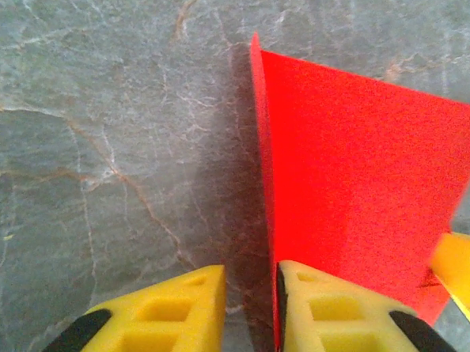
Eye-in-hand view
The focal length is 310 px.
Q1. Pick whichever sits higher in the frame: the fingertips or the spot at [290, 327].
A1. the fingertips

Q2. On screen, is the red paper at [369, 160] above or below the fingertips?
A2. above

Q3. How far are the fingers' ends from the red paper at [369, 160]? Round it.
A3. 9 cm

